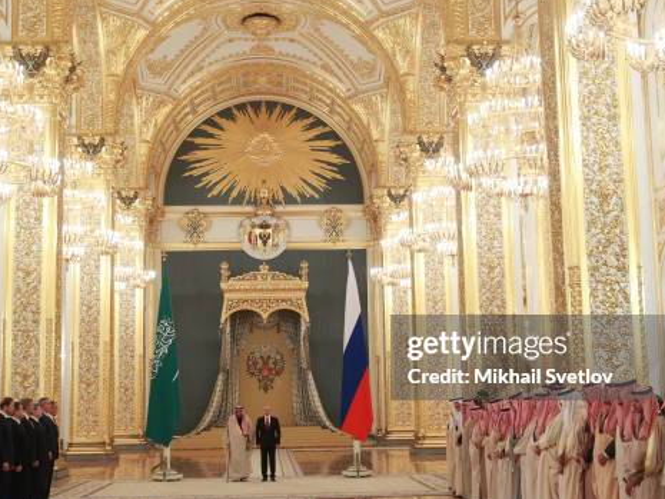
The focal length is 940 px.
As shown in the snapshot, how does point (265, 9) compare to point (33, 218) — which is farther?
point (265, 9)

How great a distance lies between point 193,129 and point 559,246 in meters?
20.2

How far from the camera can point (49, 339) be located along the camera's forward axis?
14.1m

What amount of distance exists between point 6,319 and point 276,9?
11759 mm

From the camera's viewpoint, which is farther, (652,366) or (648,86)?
(648,86)

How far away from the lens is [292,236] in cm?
2835

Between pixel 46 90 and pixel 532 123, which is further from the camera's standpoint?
pixel 46 90

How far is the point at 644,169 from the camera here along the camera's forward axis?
40.3 feet

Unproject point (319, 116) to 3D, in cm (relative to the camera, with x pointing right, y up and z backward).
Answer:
(-39, 401, -2844)

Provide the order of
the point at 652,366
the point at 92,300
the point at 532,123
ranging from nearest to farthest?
the point at 652,366, the point at 532,123, the point at 92,300

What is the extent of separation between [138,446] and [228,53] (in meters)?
10.8

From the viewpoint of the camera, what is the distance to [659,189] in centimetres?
1233

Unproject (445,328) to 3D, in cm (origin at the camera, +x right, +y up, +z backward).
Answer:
(234, -163, -1957)

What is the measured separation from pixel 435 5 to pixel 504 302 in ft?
25.6

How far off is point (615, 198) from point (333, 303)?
18738mm

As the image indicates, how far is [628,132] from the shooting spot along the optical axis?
9433 mm

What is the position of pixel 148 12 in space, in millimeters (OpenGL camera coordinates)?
(-4009, 5158, -20414)

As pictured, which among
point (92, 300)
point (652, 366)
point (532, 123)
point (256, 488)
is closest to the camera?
point (652, 366)

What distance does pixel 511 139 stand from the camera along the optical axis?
11.9 m

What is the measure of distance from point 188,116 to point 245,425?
13929 millimetres

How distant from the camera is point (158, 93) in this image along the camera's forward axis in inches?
1000

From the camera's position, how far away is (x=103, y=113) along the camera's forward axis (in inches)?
812

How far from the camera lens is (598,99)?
31.4 feet
